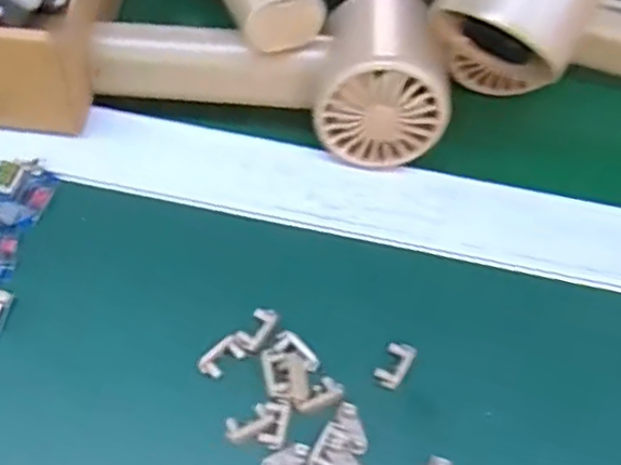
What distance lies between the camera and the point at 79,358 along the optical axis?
309 mm

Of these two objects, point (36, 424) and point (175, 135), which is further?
point (175, 135)

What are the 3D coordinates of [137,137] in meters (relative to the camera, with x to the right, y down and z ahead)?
(-0.081, -0.044, 0.328)

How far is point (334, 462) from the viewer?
259 mm

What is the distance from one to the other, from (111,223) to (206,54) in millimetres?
88

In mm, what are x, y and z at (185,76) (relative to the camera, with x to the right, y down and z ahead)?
(-58, -72, 327)

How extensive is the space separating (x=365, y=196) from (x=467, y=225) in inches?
1.85

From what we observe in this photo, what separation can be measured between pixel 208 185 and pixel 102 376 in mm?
101

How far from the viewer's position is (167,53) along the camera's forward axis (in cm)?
32.2

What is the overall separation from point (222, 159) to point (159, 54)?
0.182ft

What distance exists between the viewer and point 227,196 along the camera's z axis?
319 mm

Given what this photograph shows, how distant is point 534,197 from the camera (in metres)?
0.338

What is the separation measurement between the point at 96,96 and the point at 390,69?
0.138 meters

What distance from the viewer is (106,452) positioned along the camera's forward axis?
12.26 inches

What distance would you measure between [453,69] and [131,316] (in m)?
0.198

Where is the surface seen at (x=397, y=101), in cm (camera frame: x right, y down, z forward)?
(3.5, -5.4, 30.0)

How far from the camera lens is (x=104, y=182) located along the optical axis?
12.37 inches

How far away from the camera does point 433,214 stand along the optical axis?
324mm

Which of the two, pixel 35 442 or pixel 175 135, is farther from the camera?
pixel 175 135

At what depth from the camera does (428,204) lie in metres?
0.328
